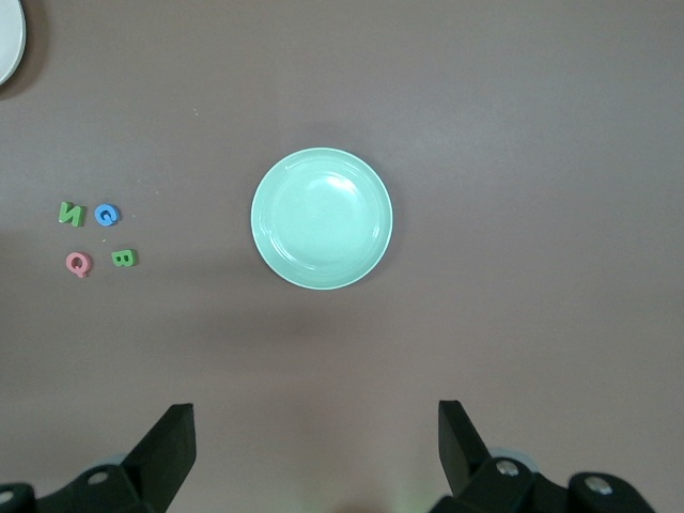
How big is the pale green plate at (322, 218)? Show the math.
Physical span ≈ 19.9 cm
Edges: (321, 148), (321, 290)
Span in pixels = 290 − 148 = 142 px
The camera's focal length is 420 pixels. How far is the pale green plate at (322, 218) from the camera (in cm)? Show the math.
Depth = focal length × physical span / span in pixels = 420 × 19.9 / 142 = 58.9 cm
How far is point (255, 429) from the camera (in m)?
0.658
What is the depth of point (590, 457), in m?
0.644
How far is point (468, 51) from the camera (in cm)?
55.9
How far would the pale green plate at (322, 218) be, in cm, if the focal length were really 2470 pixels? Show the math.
Depth = focal length × physical span / span in pixels = 2470 × 19.9 / 142 = 346.1 cm
